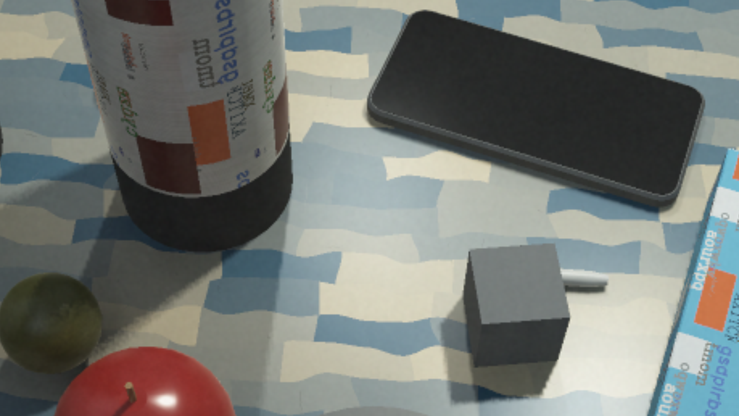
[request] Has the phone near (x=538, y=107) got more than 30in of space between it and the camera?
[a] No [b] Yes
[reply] a
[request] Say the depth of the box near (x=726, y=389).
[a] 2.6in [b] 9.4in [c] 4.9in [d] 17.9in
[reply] d
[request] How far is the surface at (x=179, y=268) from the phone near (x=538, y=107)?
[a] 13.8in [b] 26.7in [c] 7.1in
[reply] c
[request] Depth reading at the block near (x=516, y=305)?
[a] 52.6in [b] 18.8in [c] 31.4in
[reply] b
